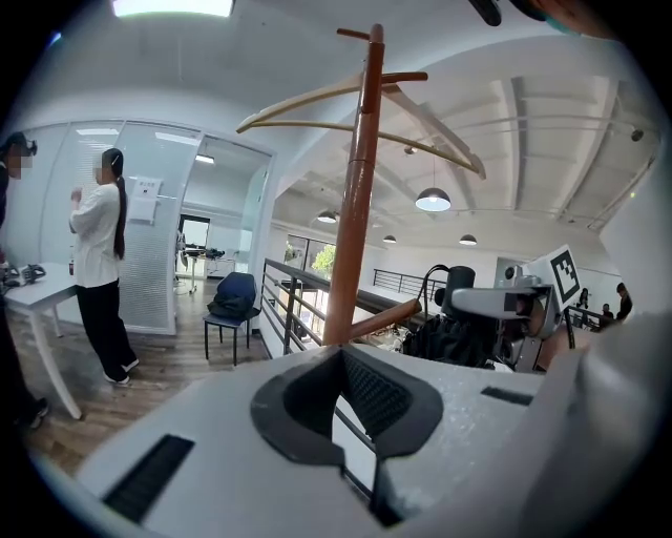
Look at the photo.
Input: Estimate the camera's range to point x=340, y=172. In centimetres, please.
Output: ~359.1 centimetres
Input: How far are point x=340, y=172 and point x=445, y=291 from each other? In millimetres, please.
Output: ~4177 millimetres
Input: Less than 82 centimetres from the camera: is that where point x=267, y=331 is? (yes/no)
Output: no
